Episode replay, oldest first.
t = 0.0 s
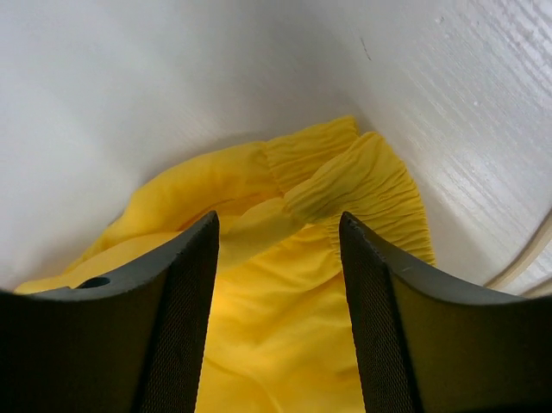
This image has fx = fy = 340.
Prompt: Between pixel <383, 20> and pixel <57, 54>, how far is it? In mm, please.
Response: 225 mm.

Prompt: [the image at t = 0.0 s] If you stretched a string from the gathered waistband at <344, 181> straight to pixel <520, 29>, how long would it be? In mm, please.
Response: 101 mm.

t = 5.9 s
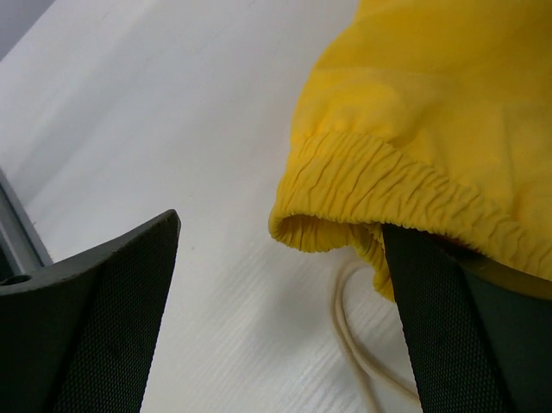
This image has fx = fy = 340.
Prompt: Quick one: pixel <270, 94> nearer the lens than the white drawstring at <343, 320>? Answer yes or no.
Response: No.

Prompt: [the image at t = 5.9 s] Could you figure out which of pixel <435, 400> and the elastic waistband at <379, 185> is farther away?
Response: The elastic waistband at <379, 185>.

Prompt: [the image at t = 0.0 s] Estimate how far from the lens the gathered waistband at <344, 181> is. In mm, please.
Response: 184 mm.

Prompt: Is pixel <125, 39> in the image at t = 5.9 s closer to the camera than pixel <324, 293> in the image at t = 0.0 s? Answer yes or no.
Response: No.

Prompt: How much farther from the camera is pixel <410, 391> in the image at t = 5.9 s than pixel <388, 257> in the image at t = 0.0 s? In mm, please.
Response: 65 mm.

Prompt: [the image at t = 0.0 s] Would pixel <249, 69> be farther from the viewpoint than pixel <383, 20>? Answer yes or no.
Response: Yes.

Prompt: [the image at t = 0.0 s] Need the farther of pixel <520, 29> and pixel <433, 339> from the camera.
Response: Pixel <520, 29>.

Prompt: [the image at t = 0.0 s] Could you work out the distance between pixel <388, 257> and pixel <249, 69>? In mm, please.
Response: 151 mm.

